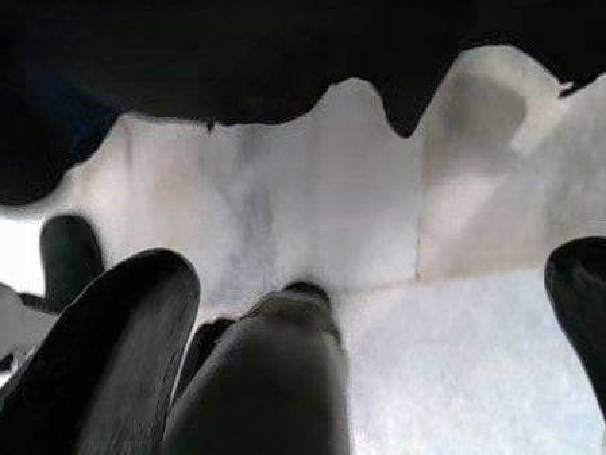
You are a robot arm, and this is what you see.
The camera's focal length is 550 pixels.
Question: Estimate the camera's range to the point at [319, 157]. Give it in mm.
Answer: 601 mm

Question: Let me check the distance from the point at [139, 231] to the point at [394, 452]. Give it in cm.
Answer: 38.4 cm

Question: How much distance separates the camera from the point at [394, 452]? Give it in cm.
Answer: 61.2 cm

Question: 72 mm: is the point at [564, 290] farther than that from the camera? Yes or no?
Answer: yes

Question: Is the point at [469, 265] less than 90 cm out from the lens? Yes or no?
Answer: yes

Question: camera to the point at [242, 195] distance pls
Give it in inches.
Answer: 23.8 in

